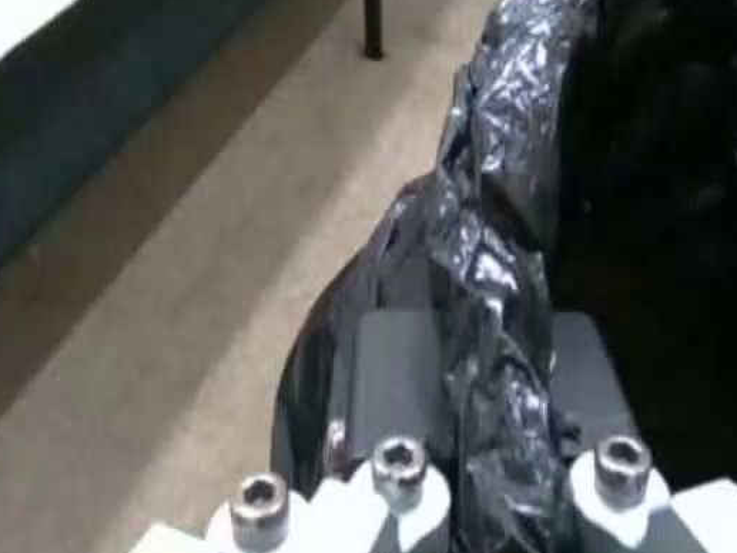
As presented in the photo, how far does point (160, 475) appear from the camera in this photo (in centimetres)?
59.4

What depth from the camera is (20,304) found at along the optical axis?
2.364ft

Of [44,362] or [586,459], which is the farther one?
[44,362]

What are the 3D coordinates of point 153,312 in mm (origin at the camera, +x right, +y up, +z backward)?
(-215, -28, -708)

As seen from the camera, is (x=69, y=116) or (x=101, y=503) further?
(x=101, y=503)

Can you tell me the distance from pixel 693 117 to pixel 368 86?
804mm

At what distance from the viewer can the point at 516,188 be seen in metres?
0.113

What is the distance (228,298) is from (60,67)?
11.88 inches

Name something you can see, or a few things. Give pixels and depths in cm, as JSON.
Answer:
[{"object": "black bag", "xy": [516, 257], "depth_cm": 11.0}]

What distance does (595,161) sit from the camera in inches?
6.93

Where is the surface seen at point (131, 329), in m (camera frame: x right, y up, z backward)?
(-0.232, -0.040, -0.695)

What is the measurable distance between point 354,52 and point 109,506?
614 mm

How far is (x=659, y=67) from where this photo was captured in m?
0.167

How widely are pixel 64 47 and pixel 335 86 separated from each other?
0.546m

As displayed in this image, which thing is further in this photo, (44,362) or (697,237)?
(44,362)

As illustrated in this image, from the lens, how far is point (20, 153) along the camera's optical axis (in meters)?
0.431

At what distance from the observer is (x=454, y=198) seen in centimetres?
11.8

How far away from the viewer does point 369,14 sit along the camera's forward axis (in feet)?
3.213
